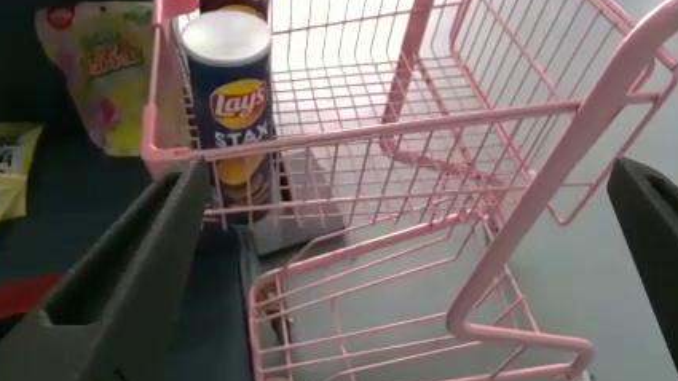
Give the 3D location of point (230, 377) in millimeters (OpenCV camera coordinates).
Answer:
(-195, 337, 953)

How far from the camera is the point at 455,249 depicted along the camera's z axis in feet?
4.03

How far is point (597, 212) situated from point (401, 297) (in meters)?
0.55

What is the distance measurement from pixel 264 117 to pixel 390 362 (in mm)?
735

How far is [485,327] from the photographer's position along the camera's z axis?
73.1 centimetres

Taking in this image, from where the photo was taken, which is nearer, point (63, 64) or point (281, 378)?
point (63, 64)

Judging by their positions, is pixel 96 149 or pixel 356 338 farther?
pixel 356 338

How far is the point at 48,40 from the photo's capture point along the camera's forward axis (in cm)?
69.9

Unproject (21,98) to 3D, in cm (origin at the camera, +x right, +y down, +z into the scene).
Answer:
(-46.8, -13.7, 79.7)

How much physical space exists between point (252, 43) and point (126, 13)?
0.37m

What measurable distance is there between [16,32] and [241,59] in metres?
0.51

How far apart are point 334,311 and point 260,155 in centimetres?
72.7

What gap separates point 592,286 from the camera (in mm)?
1159

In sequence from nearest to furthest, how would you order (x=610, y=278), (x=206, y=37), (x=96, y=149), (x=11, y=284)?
(x=206, y=37) → (x=11, y=284) → (x=96, y=149) → (x=610, y=278)

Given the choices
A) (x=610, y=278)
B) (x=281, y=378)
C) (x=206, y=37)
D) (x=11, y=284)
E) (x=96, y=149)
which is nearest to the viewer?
(x=206, y=37)

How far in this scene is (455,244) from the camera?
1233mm

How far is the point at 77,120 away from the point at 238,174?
1.540ft

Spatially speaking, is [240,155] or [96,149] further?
[96,149]

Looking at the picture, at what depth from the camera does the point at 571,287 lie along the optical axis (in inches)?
45.62

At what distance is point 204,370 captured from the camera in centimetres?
96.3

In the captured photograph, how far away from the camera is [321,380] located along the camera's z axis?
1.04m

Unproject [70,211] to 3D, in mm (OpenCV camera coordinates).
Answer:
(-354, 28, 711)

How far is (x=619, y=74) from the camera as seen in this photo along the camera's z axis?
0.40 metres
